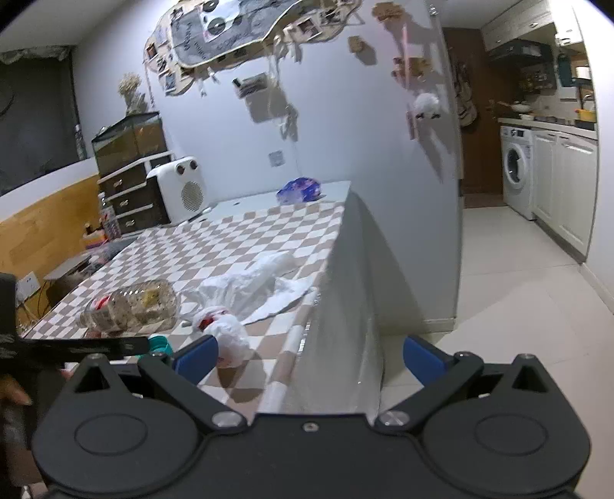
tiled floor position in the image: (517, 291)
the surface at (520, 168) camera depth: 196.4 cm
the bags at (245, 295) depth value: 37.9 cm
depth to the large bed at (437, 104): Not found
